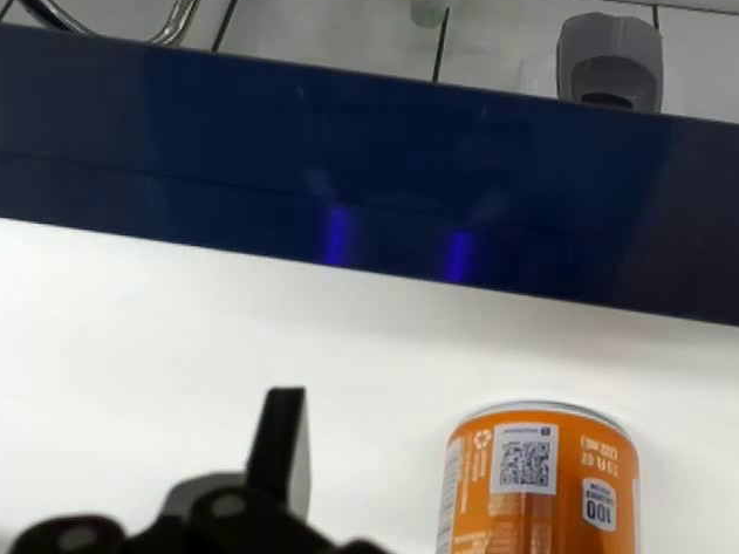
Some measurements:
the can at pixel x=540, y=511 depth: 22.2 centimeters
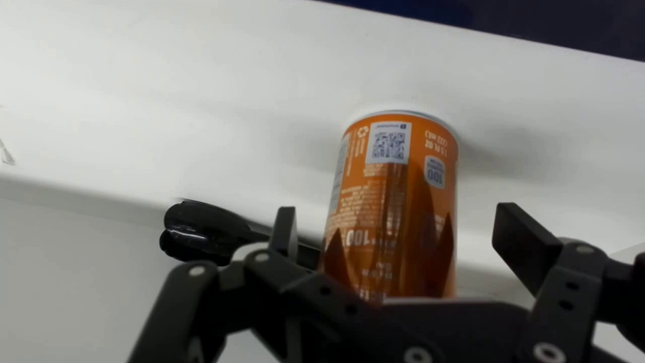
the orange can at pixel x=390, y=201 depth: 14.7 centimeters
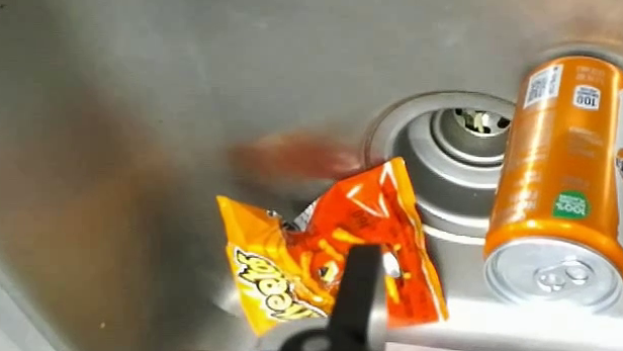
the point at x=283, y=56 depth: 36.7 centimeters
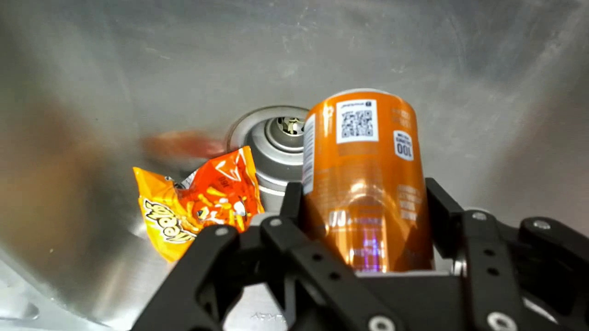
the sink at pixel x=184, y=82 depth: 26.1 centimeters
